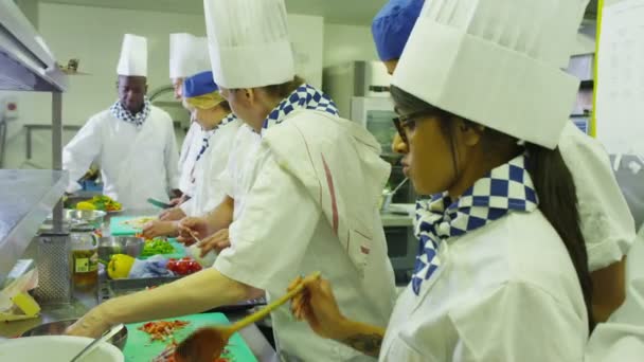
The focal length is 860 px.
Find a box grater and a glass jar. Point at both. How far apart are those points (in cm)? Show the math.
Box grater: at (54, 268), depth ≈ 269.8 cm
Glass jar: at (85, 257), depth ≈ 285.6 cm
Gap across the image ≈ 5.7 cm
Depth gap = 285.6 - 269.8 = 15.8 cm
Total distance = sqrt(gap across the image^2 + depth gap^2) = sqrt(5.7^2 + 15.8^2) = 16.8 cm
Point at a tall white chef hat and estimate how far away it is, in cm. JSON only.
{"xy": [188, 55], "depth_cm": 463.3}
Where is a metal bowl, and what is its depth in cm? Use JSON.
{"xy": [67, 323], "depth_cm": 237.3}
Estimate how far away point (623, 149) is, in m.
2.781
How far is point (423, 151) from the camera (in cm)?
189.5
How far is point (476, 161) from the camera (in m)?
1.899
